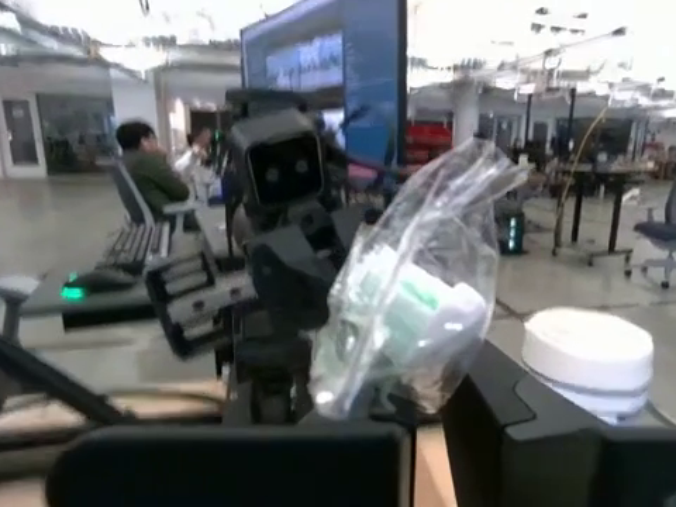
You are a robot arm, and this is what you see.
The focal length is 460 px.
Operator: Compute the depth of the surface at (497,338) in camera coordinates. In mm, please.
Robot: That's 3025 mm.
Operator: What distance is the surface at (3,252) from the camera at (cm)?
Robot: 390.6 cm.
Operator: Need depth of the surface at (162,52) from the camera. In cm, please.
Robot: 523.9 cm or so.
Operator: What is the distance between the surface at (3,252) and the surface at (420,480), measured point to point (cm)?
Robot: Approximately 437.5 cm.
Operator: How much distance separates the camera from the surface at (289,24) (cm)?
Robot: Somewhere near 111.7 cm.
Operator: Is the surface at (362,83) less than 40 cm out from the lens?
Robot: No.
